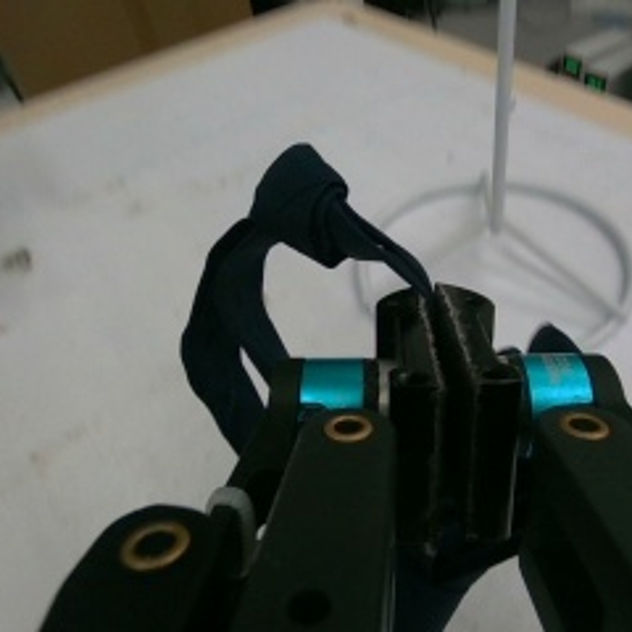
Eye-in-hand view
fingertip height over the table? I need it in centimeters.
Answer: 11.0 cm
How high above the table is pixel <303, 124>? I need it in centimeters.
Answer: 0.0 cm
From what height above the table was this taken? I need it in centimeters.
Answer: 19.6 cm
